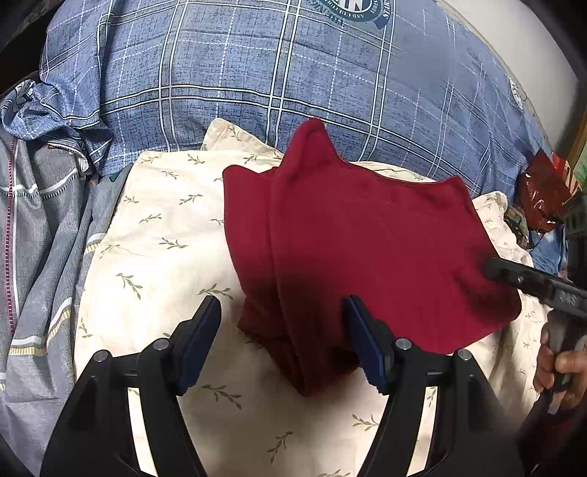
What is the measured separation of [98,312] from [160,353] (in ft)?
0.34

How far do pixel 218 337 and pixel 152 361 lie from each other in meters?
0.08

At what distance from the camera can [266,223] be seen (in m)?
0.16

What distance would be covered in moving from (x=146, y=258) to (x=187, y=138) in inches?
7.48

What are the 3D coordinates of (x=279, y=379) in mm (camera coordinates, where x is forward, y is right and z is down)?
(124, -2, 88)

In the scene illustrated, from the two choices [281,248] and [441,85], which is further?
[441,85]

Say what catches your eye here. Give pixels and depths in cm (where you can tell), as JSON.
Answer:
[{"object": "blue plaid duvet", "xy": [275, 66], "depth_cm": 22.8}, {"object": "dark red small garment", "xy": [367, 250]}, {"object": "red shiny packet", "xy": [543, 187]}, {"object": "cream leaf-print cloth", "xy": [161, 239], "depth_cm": 16.4}]

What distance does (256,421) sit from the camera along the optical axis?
10.1cm

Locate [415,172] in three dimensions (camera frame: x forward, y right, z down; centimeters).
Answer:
(34.1, 23.7, -12.2)

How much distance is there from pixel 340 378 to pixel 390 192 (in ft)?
0.66

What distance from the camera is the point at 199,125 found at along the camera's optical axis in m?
0.25

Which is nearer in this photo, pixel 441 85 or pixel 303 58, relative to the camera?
pixel 303 58

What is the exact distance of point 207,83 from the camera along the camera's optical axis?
0.22 m

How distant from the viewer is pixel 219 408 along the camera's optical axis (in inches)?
4.03

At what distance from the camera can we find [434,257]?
0.610ft

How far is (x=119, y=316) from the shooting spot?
12.1cm

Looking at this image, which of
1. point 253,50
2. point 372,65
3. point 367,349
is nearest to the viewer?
point 367,349

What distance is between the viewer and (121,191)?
0.21 meters
